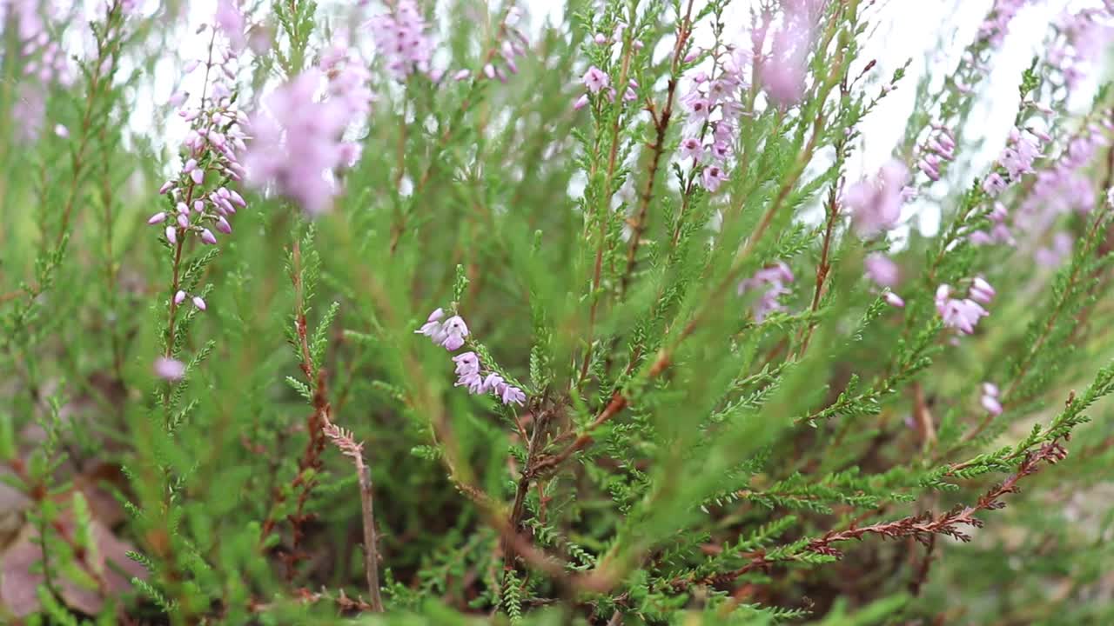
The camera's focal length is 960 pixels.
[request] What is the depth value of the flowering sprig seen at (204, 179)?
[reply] 248 mm.
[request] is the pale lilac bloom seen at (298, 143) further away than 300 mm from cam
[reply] No.
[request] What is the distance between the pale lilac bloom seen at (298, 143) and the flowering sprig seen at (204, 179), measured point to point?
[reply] 99 mm.
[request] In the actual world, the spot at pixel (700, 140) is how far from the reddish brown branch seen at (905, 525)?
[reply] 110 mm.
